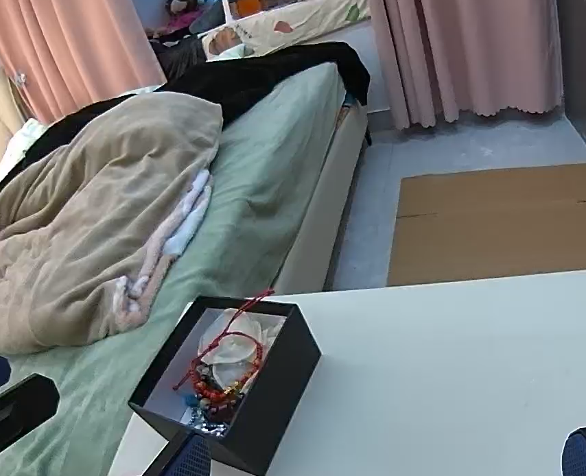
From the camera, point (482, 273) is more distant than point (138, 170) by 22.7 centimeters.
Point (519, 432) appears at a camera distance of 21.3 centimeters.
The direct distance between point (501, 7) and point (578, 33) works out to 29.1 centimeters.
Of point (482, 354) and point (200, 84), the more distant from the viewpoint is point (200, 84).
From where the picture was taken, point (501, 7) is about 123.5 centimeters away.
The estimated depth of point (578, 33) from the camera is 107.5 centimeters.
